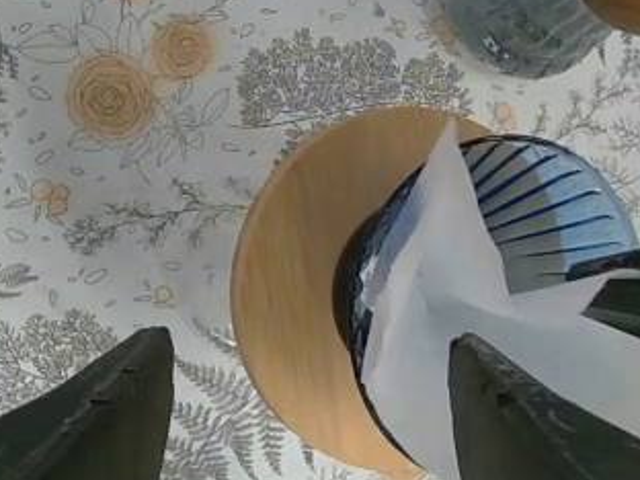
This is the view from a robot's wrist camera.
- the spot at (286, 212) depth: 24 centimeters
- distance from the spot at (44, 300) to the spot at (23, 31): 12 centimeters
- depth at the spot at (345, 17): 41 centimeters
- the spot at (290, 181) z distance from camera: 24 centimeters
